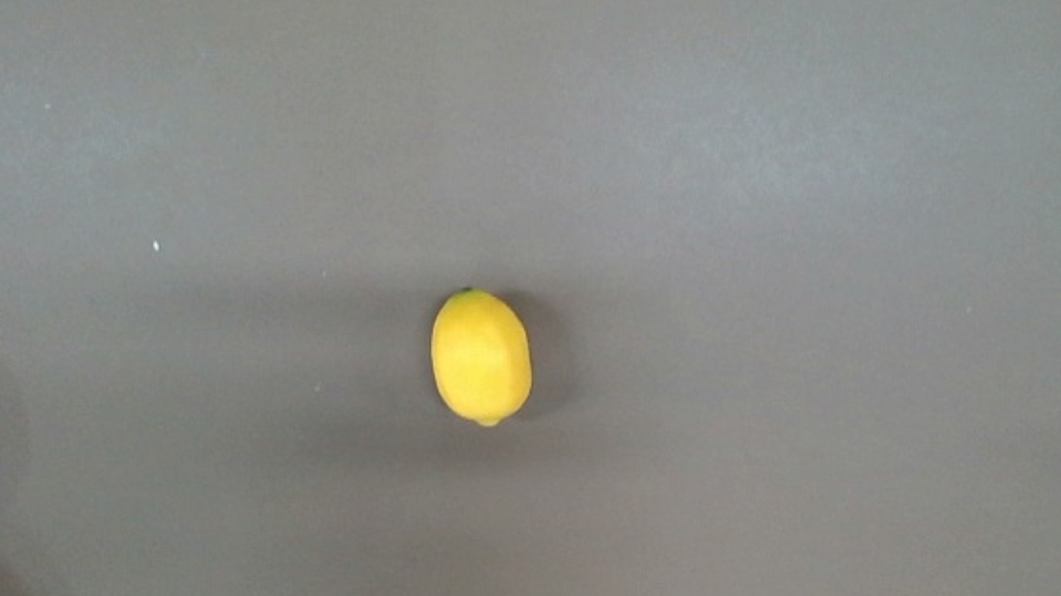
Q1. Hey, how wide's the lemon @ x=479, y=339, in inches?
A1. 2.4 in

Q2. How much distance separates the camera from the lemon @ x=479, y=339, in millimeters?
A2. 459 mm

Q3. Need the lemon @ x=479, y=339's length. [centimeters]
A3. 8.8 cm

